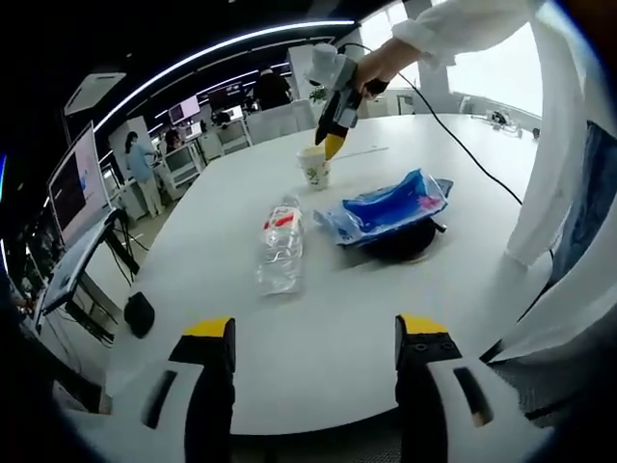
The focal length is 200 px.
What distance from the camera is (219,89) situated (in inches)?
98.76

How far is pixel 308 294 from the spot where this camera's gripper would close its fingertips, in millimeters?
113

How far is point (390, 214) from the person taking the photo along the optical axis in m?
0.252

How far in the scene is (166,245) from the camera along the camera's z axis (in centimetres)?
39.9

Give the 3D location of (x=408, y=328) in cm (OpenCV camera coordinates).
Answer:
(4.8, 5.2, 8.9)

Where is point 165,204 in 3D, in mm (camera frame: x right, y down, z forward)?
(-2690, -435, 2888)

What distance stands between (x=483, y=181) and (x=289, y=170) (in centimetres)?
52.2

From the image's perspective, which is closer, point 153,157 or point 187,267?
point 187,267

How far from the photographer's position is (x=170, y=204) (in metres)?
2.920

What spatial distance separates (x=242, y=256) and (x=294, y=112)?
1.178 metres

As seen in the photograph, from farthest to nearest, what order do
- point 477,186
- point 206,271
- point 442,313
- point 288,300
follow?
point 477,186 > point 206,271 > point 288,300 > point 442,313

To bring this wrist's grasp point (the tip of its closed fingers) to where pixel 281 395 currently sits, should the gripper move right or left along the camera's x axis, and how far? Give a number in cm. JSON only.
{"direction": "left", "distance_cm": 3.0}

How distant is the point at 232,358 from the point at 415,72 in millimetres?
3648

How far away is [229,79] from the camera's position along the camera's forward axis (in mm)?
3989

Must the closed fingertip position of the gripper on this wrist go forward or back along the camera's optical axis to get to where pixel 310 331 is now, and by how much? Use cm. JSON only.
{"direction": "forward", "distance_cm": 7.1}

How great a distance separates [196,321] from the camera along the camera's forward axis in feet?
0.732

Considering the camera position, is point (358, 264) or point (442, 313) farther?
point (358, 264)

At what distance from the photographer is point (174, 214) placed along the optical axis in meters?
0.541

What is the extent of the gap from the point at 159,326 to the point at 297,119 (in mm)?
1314

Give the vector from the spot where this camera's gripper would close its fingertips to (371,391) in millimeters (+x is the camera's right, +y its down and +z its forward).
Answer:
(52, 92, 8)

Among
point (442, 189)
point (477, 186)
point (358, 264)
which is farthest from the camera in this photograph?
point (477, 186)

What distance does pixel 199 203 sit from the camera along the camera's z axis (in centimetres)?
55.0

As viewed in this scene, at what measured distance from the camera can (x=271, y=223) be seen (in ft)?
0.888

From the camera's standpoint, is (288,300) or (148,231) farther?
(148,231)

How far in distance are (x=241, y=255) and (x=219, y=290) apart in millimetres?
74

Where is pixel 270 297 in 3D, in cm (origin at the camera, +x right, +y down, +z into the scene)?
(-5.7, 8.5, 24.0)

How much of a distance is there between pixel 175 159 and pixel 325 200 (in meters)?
2.781
